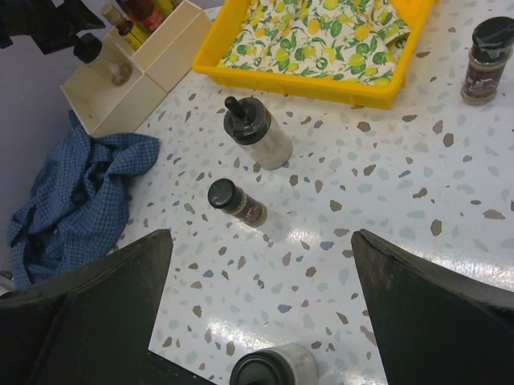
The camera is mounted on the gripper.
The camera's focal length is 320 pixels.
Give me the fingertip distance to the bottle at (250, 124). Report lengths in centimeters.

28.6 centimetres.

